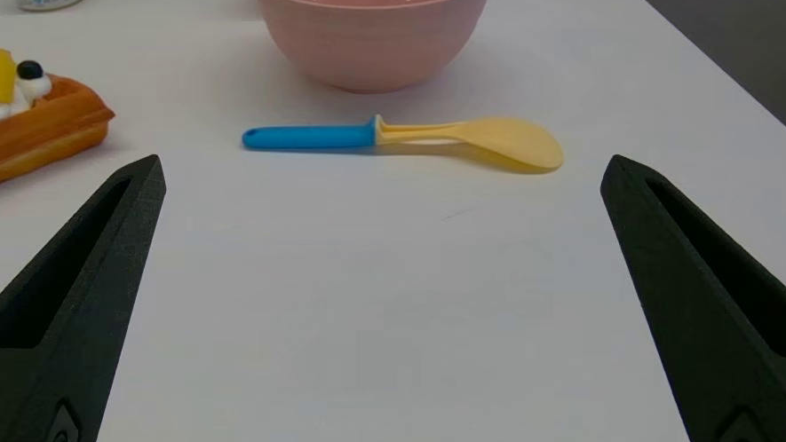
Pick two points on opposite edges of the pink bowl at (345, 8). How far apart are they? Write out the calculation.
True span ≈ 13.6 cm
Endpoints: (261, 8), (482, 8)
Span in pixels = 482 - 261 = 221 px
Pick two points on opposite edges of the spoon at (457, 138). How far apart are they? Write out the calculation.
True span ≈ 15.8 cm
Endpoints: (291, 126), (560, 146)
Span in pixels = sqrt((560 - 291)^2 + (146 - 126)^2) = 270 px
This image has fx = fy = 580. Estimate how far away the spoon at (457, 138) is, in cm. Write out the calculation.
Depth = focal length * true span / span in pixels = 580 * 15.8 / 270 = 33.9 cm
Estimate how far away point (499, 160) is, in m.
0.330
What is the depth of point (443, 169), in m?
0.327
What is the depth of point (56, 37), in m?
0.497
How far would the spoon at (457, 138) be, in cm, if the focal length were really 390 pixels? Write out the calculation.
Depth = focal length * true span / span in pixels = 390 * 15.8 / 270 = 22.8 cm
